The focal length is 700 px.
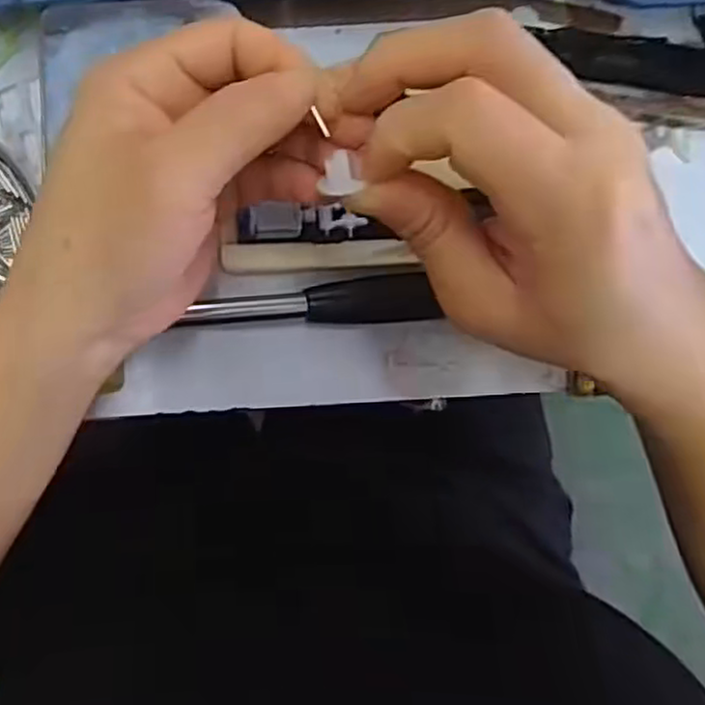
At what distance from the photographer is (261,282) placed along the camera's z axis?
0.325 meters

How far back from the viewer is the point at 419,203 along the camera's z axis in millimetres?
205

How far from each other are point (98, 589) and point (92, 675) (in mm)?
40

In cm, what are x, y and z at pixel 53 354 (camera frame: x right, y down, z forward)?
(-8.4, 0.1, 18.6)

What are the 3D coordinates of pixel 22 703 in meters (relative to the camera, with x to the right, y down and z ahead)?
(-0.160, 0.166, 0.341)

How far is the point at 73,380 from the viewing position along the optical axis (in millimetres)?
200

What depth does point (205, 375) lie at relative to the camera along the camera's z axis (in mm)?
320

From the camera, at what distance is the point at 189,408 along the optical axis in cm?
32.1

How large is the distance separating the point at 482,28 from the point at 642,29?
237 millimetres

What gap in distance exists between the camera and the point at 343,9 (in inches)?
13.28

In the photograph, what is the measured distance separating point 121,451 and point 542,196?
0.295 meters

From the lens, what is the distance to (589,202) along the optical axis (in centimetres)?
17.8

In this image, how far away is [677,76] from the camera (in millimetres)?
387

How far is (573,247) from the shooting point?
187 millimetres

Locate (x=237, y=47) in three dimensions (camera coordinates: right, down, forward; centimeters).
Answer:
(-3.3, -8.7, 18.7)
